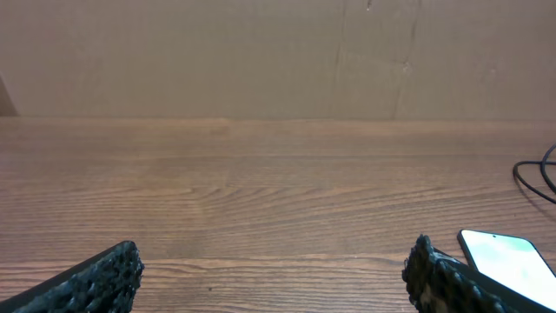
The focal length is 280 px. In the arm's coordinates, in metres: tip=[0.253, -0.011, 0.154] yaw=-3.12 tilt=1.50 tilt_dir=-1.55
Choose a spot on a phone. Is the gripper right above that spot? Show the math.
Phone: pixel (502, 256)
Going straight down, the gripper lands: below the image
Offset right in the image: about 0.249 m
Offset up in the image: about 0.145 m
Image right, in the arm's axes = (cos(yaw), sin(yaw)) = (cos(-3.12), sin(-3.12)) = (-1.000, -0.022)
Image up, in the arm's axes = (-sin(yaw), cos(yaw)) = (0.022, -1.000)
Move = offset right * image right + offset up * image up = 0.249 * (-1.000, -0.022) + 0.145 * (0.022, -1.000) = (-0.246, -0.150) m
New position = tip + move = (0.253, -0.011) + (-0.246, -0.150) = (0.007, -0.161) m
Length of the move = sqrt((-0.246)^2 + (-0.150)^2) = 0.288 m
Lined up (within 0.02 m)? 0.288 >= 0.02, so no
